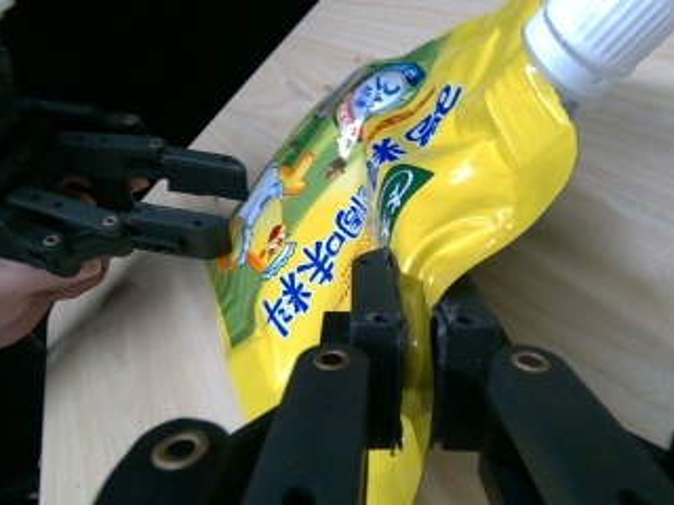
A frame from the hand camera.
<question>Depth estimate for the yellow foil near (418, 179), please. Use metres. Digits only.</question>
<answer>0.098</answer>
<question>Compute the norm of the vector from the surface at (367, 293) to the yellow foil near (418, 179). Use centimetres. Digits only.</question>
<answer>3.0</answer>
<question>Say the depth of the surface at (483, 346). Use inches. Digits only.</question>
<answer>2.9</answer>
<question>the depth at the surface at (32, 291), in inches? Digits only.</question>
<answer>9.9</answer>
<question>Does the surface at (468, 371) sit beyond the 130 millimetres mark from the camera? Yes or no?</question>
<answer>No</answer>
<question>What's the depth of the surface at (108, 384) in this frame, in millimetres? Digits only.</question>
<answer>258</answer>
